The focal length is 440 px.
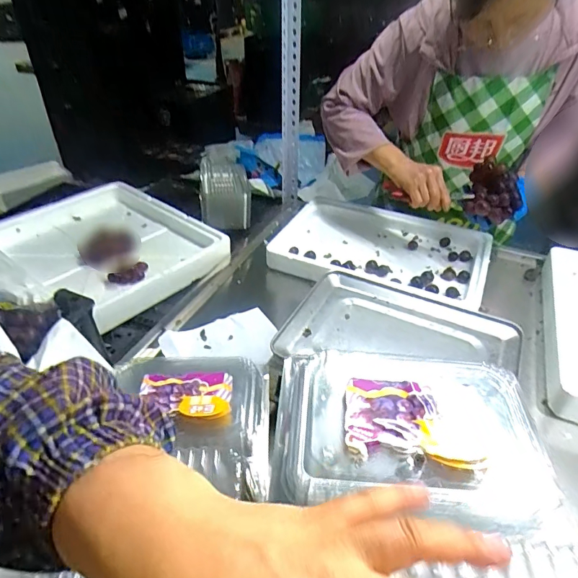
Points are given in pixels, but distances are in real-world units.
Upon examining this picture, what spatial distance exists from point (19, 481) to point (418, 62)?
944 millimetres

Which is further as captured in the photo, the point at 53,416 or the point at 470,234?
the point at 470,234

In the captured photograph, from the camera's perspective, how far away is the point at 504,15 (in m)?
0.770

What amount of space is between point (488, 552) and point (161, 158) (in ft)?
8.349

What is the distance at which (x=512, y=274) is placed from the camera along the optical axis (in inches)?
38.67

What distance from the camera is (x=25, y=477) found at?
20.3 centimetres

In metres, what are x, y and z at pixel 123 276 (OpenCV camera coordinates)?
(-0.327, -0.025, 0.863)

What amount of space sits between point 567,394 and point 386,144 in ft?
1.853

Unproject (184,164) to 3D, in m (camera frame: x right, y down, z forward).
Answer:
(-0.586, -0.700, 2.458)

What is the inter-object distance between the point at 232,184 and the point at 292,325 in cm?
62.9

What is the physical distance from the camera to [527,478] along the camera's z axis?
12.30 inches

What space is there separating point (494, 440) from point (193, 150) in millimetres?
2416

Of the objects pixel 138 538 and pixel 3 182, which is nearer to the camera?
pixel 138 538

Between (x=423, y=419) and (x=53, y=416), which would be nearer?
(x=53, y=416)

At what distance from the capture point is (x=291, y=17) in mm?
955

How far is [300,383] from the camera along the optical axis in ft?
1.230

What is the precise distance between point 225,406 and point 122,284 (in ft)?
1.488

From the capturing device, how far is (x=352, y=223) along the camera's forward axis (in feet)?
3.497

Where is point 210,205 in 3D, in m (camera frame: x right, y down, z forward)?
(-0.191, -0.203, 1.057)

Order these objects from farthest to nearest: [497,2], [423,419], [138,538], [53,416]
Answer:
[497,2]
[423,419]
[53,416]
[138,538]

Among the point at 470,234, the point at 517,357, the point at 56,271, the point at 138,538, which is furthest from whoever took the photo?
the point at 470,234

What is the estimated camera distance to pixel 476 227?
1042 millimetres

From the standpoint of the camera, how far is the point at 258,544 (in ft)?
0.589
